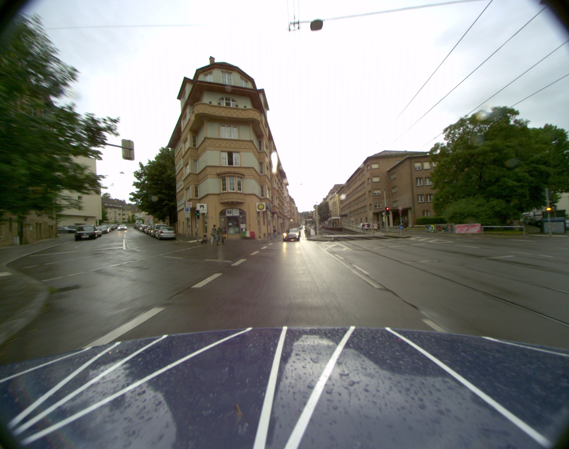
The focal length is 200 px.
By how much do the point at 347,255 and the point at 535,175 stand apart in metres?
29.0

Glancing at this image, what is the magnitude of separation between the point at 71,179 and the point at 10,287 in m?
4.03

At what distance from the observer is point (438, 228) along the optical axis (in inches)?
887

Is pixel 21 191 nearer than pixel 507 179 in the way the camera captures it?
Yes

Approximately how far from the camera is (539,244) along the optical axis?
35.4ft

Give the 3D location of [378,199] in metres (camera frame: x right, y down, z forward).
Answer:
(22.97, -6.65, 49.58)

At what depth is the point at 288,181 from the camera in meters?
73.5

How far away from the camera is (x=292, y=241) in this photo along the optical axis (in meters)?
21.5

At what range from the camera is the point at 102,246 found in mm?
16404

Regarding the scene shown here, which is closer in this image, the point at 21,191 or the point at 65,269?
the point at 21,191

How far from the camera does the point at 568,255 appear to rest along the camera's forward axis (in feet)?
25.1

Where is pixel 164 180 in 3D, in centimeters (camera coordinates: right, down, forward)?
(-2214, -838, 3649)

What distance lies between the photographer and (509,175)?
2216 centimetres

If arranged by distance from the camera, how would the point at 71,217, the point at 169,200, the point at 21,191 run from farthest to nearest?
1. the point at 169,200
2. the point at 21,191
3. the point at 71,217

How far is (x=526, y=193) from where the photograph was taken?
2155 cm

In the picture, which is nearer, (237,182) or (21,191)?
(21,191)

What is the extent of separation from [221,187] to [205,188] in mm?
2231

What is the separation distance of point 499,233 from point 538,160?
11401 millimetres

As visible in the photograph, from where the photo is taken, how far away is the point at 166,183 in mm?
36234

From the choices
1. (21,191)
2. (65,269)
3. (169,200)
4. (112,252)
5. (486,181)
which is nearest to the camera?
(21,191)

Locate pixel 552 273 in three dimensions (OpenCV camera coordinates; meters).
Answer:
(7.43, 1.30, 5.56)

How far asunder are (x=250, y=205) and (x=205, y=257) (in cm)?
1320

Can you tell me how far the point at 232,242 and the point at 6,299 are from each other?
543 inches
